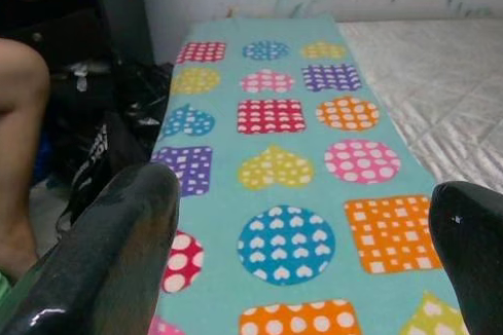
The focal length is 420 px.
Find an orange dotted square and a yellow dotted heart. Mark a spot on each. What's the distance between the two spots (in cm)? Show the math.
Orange dotted square: pixel (390, 228), depth ≈ 59.8 cm
Yellow dotted heart: pixel (280, 166), depth ≈ 71.7 cm
Offset in the image plane ≈ 18.0 cm
Depth offset = 71.7 − 59.8 = 11.9 cm
Distance = √(offset in the image plane² + depth offset²) = √(18.0² + 11.9²) = 21.6 cm
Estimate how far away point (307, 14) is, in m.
1.353
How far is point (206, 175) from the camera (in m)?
0.699
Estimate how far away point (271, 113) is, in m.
0.860
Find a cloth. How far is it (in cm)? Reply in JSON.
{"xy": [308, 297], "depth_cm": 50.8}
